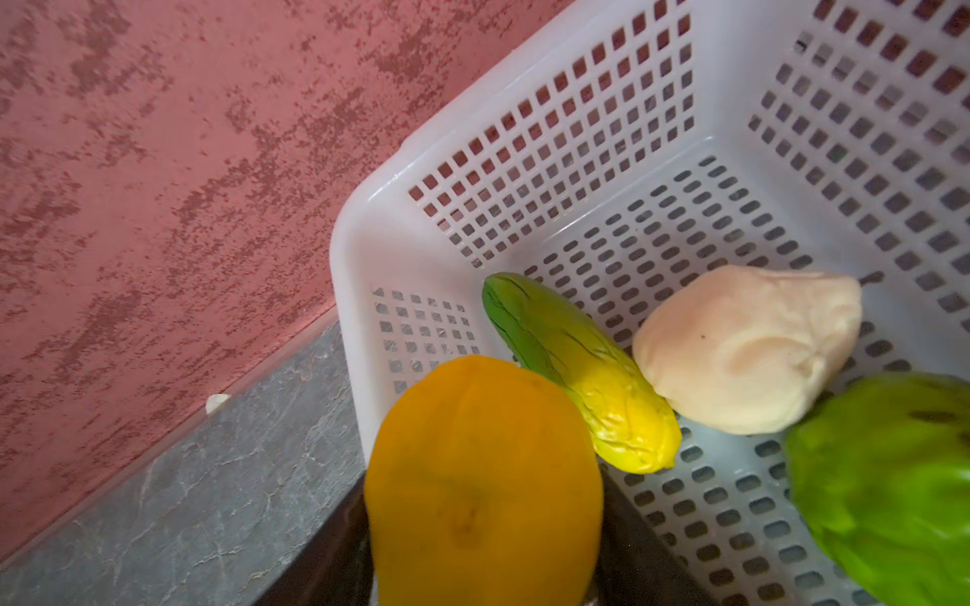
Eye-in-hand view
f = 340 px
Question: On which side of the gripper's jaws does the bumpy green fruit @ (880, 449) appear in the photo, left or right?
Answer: Right.

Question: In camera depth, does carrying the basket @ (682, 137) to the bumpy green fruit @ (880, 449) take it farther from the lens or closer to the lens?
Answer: Closer.

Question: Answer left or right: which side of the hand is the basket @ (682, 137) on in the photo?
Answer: Right.

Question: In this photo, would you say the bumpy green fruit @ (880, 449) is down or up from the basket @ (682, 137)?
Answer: Down.

